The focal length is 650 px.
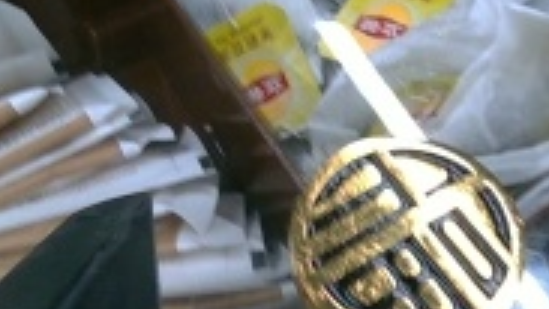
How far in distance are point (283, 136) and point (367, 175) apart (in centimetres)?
7.1

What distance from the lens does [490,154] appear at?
0.14 meters

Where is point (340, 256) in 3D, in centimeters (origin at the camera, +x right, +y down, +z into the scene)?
(0.9, 1.4, 9.0)

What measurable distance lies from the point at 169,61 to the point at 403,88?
0.215ft

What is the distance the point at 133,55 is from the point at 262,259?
0.09 metres

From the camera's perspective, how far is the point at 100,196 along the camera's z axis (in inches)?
5.69

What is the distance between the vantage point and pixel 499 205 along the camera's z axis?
3.53 inches

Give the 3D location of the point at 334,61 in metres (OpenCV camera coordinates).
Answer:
(0.015, -0.023, 0.163)

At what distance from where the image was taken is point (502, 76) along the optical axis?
0.15m

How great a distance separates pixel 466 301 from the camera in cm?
8.4

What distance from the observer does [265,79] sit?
0.17m

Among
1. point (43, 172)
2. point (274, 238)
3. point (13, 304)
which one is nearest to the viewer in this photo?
point (13, 304)

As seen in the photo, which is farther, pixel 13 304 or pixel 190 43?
pixel 190 43

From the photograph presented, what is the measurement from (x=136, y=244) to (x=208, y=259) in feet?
0.14

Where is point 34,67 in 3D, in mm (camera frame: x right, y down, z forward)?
(-56, -20, 161)

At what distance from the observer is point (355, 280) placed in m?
0.09

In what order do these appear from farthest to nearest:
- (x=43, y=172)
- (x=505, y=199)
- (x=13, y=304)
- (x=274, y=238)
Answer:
(x=43, y=172), (x=274, y=238), (x=505, y=199), (x=13, y=304)

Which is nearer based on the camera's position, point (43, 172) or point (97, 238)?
point (97, 238)

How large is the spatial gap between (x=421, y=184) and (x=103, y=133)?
0.292 feet

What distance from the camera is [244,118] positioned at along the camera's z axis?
5.62 inches

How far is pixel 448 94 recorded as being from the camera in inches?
5.67

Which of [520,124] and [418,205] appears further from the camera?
[520,124]
